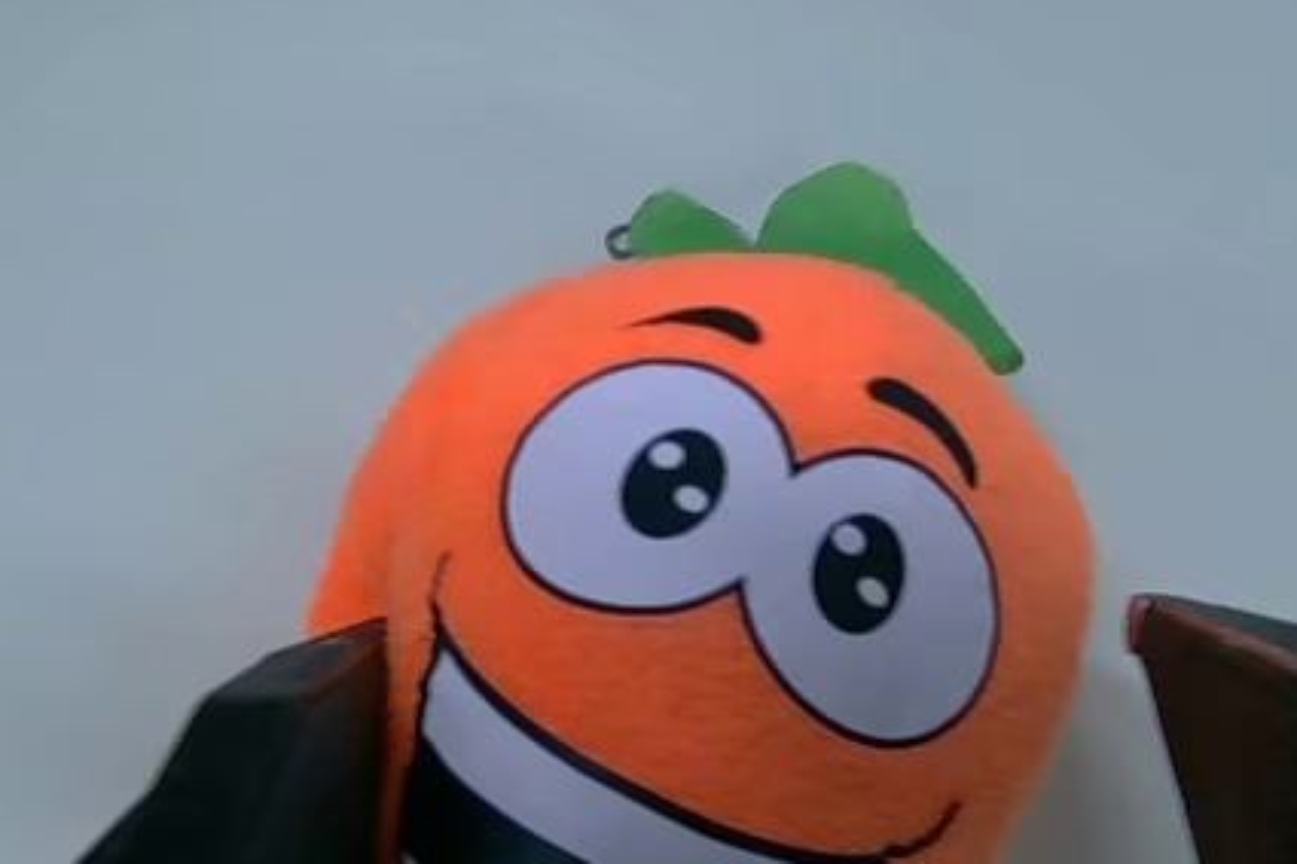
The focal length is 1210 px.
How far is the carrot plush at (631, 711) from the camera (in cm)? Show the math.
Actual size ≈ 5.1 cm
Edges: (387, 708), (1059, 718)
Size in the image = √((1059 − 387)² + (718 − 708)²) = 672 px
Distance from the camera = focal length × actual size / size in the image = 1210 × 5.1 / 672 = 9.2 cm
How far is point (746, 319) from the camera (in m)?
0.095
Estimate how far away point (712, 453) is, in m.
0.087
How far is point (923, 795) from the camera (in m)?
0.086
